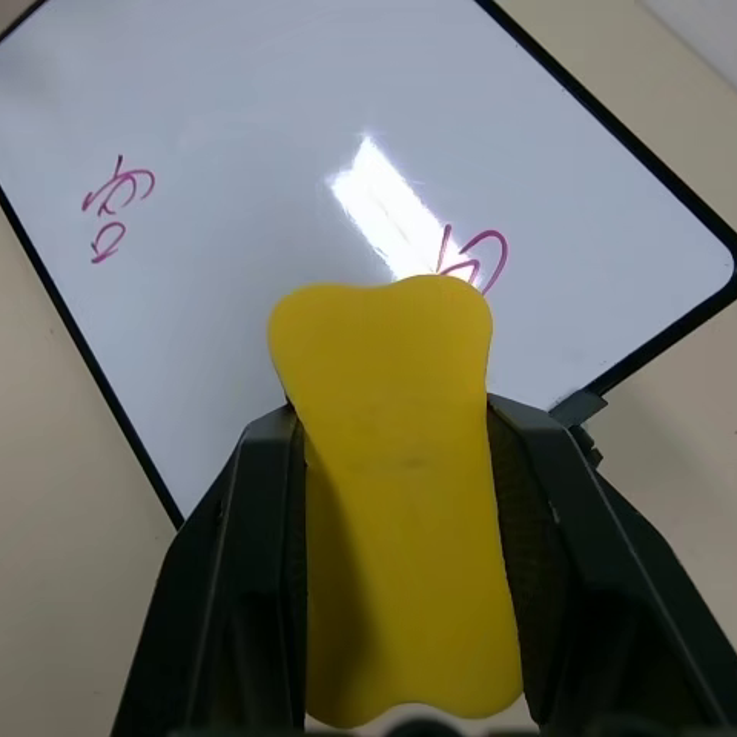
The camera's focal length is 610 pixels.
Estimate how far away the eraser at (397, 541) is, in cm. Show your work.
Actual span ≈ 6.1 cm
Edges: (375, 286), (412, 702)
Span in pixels = √((412 - 375)² + (702 - 286)²) = 418 px
Depth = focal length × actual span / span in pixels = 610 × 6.1 / 418 = 8.9 cm
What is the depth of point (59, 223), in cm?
24.3
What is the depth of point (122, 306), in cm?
23.0
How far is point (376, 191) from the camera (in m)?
0.209
